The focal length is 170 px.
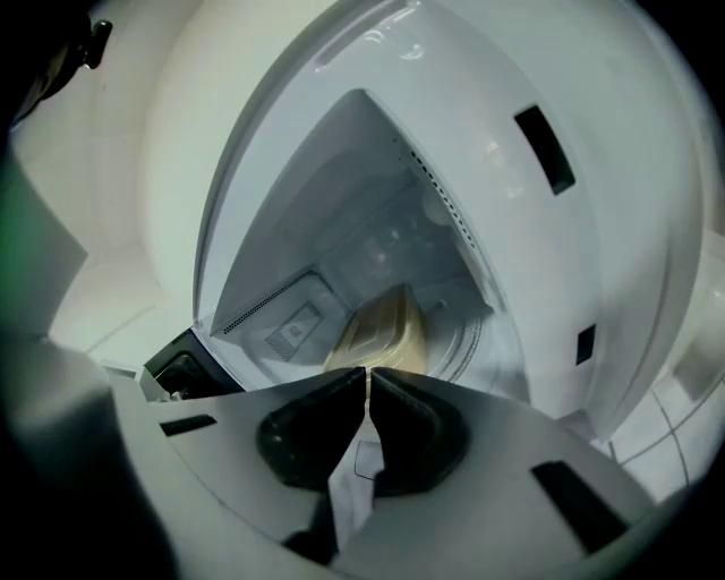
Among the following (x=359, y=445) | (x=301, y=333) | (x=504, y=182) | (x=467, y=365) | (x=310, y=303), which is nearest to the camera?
(x=504, y=182)

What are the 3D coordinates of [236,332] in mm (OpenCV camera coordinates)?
(-183, 65, 205)

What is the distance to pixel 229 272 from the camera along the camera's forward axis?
0.09 meters

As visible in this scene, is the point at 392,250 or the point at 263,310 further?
the point at 392,250

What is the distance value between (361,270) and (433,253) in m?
0.15

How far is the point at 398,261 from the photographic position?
12.93 inches

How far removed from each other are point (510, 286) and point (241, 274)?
151mm

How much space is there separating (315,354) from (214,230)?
0.29 metres

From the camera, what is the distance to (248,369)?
0.20 metres

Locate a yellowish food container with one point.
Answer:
(385,327)

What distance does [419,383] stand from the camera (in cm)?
7.8

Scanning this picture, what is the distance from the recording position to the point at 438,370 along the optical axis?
5.60 inches

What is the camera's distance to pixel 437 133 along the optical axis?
3.3 centimetres

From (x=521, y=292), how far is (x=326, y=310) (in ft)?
1.24

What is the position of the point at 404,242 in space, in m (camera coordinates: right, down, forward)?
(0.073, -0.080, 0.308)

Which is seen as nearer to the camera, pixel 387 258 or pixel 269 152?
pixel 269 152

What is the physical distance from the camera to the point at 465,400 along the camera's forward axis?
2.37 inches

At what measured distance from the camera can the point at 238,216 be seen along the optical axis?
0.215 feet
